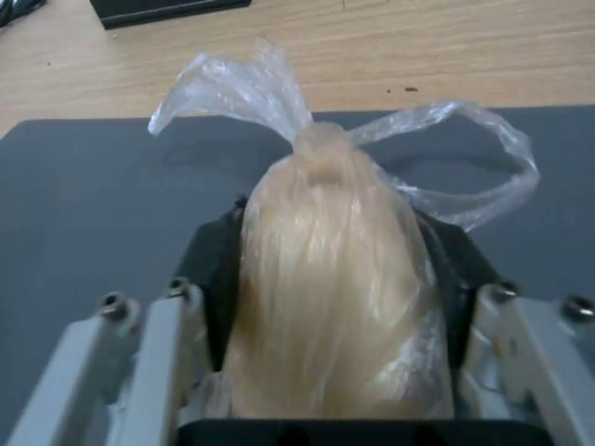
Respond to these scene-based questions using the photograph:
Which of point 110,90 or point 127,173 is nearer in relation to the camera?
point 127,173

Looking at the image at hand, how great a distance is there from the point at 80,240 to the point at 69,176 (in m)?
0.06

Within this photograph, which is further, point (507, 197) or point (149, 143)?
point (149, 143)

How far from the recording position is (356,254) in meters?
0.09

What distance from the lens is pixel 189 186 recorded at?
180 millimetres

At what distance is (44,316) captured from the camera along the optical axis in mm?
156

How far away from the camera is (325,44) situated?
224 millimetres

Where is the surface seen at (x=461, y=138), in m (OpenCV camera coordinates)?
(0.082, -0.031, 0.149)

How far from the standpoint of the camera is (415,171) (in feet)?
0.48

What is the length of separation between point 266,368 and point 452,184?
10.3 centimetres

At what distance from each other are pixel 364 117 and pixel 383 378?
0.391 ft

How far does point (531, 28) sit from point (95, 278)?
0.902 feet

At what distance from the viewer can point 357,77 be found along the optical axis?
19.5cm

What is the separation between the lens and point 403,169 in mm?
148

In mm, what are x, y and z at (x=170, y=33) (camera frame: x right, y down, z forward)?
(-129, -143, 302)

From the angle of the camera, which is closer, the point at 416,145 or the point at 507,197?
the point at 507,197

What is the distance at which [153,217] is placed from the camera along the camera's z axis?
0.17 meters

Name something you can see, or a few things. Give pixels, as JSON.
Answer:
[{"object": "clear bag", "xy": [329, 279]}]
